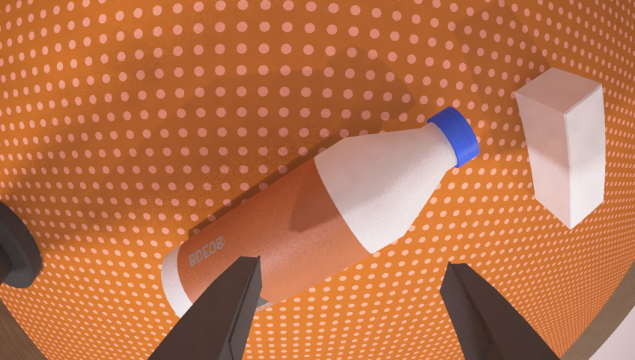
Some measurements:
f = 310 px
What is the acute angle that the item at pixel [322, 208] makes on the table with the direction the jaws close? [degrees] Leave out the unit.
34
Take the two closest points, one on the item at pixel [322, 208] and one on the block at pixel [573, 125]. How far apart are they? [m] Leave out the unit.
0.06
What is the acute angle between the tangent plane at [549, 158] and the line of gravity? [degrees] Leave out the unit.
0
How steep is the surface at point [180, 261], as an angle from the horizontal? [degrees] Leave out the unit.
71
